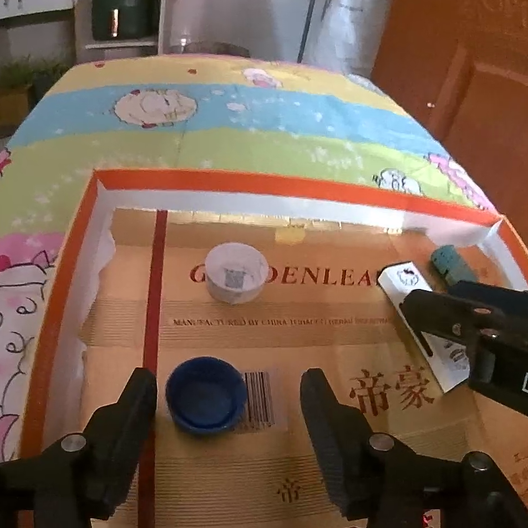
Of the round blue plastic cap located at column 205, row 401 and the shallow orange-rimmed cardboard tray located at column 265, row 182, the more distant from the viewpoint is the shallow orange-rimmed cardboard tray.
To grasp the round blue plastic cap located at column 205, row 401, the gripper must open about 3 centimeters.
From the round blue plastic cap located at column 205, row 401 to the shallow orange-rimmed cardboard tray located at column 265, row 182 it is 12 centimeters.
